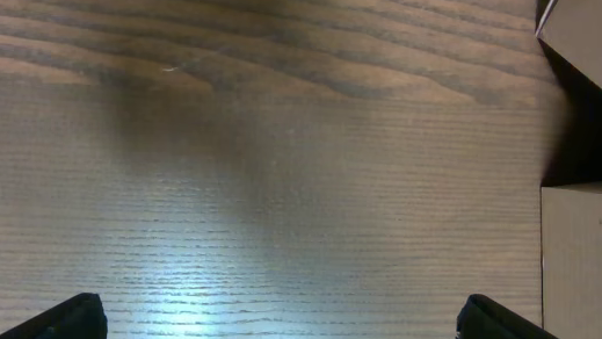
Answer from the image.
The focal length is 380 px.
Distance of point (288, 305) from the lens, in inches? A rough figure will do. approximately 9 inches
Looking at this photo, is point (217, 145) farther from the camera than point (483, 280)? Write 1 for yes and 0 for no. 0
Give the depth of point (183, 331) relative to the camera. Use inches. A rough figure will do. approximately 8 inches
